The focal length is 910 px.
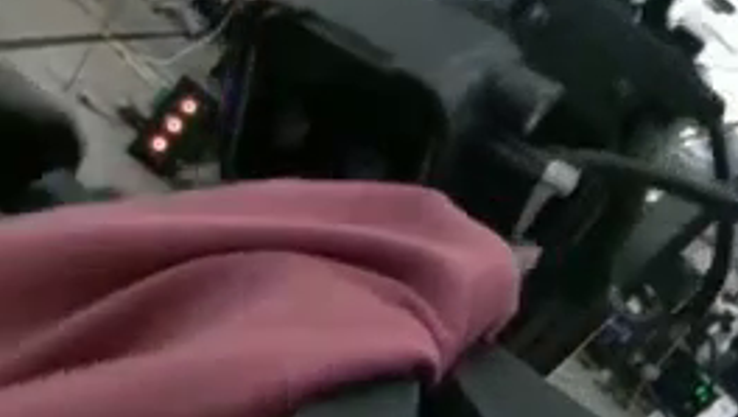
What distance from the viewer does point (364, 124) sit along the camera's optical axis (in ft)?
0.560

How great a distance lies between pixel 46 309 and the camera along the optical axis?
98mm

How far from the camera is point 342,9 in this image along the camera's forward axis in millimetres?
176

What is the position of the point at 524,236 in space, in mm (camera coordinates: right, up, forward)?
(38, -7, 224)

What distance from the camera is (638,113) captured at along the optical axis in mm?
221

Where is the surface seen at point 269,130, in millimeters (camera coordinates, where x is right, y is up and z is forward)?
(-20, 16, 179)

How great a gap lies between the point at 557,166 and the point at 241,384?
144 mm

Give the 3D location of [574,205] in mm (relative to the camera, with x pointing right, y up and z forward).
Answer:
(51, 1, 227)

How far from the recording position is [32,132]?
196mm

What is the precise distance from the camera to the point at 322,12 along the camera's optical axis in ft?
0.561

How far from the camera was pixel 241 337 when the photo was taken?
87mm

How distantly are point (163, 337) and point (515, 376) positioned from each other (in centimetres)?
3.6

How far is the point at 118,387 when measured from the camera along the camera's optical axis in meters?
0.083

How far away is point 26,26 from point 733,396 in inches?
152.75

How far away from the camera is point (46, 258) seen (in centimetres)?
10.0

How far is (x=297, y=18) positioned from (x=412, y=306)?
0.289 feet
